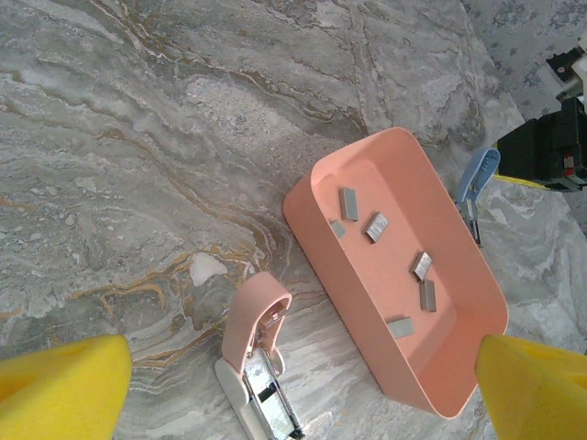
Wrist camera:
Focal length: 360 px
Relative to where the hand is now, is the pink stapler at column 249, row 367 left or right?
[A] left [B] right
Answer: A
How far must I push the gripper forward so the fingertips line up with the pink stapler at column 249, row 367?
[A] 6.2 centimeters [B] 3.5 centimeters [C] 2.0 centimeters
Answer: A
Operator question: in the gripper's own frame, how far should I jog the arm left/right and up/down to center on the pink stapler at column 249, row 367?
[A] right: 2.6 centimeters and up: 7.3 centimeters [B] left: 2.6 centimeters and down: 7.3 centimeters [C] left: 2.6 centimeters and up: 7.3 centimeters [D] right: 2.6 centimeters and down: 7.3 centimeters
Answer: B
